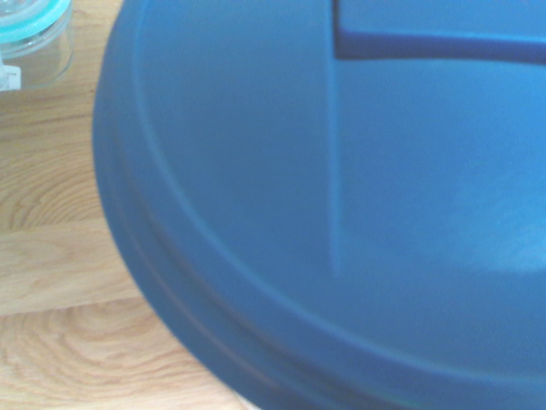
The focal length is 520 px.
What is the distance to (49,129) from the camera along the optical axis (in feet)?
1.074

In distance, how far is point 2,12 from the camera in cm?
30.0

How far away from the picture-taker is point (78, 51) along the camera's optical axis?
1.163ft

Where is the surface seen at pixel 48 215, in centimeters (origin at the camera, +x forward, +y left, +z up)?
(30.2, 13.1, -0.9)

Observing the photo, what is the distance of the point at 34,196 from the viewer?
1.006ft

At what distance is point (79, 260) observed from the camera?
0.953 ft

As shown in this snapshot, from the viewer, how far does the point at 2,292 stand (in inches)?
11.07

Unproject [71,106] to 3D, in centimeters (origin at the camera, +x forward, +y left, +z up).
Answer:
(33.6, 13.0, 6.0)

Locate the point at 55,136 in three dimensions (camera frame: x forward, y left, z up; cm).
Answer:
(32.6, 13.7, 4.0)

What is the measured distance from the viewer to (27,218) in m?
0.300

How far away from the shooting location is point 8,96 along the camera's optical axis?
33.4 centimetres

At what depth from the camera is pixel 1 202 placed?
0.304 metres
